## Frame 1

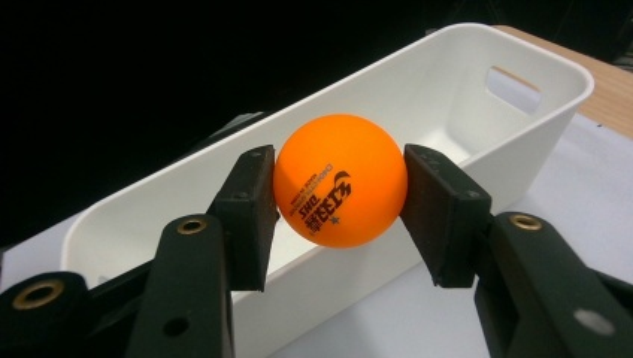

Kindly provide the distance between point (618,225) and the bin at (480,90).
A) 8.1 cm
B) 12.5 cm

B

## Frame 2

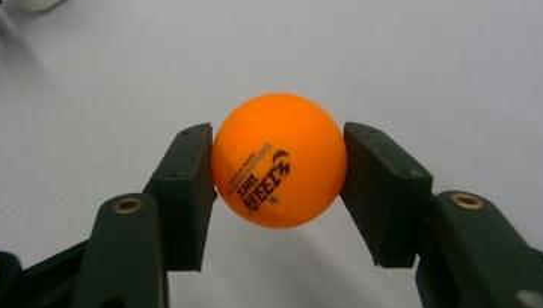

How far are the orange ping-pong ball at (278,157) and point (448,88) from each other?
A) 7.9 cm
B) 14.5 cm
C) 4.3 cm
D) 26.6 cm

B

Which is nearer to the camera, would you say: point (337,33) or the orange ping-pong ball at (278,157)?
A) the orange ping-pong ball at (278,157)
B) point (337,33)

A

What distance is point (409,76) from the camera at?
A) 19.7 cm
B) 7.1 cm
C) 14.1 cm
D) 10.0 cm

A

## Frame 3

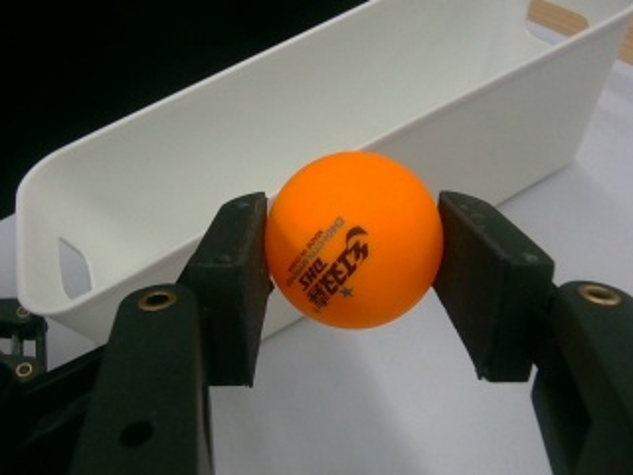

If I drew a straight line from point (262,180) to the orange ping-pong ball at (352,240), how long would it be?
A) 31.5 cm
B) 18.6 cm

B

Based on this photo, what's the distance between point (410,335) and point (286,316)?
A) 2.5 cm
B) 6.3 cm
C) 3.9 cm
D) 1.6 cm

B

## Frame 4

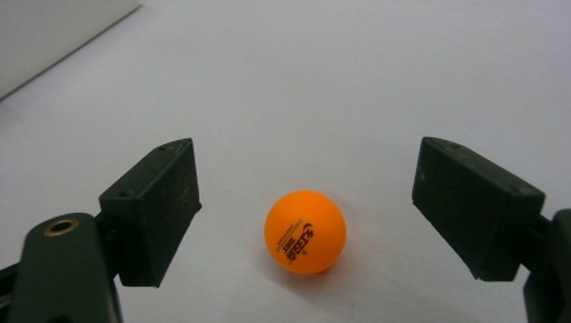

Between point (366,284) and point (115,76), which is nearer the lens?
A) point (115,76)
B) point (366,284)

B

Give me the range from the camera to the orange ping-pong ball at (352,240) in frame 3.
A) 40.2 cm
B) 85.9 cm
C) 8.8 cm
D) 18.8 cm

C

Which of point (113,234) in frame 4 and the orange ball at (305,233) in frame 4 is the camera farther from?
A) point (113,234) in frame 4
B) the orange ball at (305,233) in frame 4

B

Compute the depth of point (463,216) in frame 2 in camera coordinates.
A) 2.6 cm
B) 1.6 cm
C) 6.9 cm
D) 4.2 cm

C

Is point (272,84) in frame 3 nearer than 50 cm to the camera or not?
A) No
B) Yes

B

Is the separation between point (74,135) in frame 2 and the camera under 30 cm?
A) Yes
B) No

A

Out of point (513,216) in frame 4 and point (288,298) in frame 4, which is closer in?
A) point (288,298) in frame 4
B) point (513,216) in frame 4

B

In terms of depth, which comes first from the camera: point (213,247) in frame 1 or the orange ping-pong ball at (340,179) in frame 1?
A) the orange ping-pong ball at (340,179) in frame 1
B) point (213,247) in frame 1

B

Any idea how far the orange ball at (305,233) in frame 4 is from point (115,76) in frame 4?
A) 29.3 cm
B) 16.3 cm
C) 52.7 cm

A

